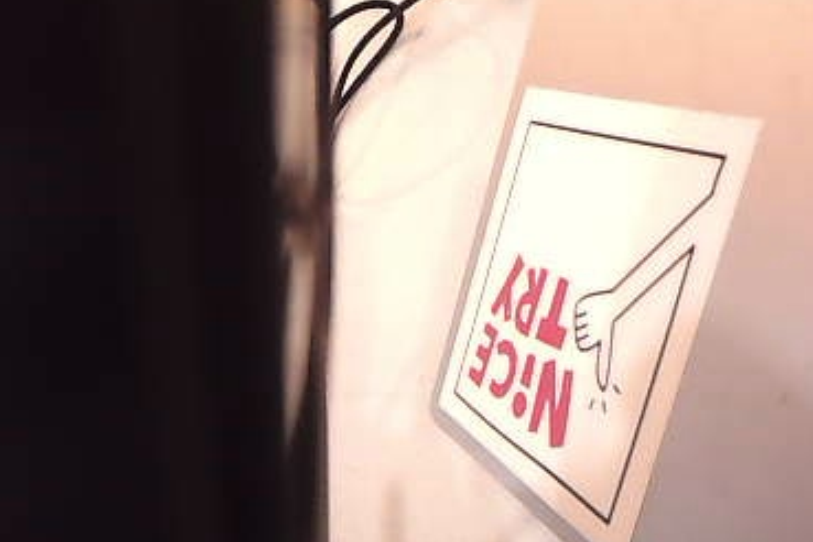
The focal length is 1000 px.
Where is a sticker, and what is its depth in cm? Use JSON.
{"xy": [600, 322], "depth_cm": 21.9}
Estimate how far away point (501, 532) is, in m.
0.26
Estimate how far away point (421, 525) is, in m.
0.30
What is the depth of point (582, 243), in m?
0.23
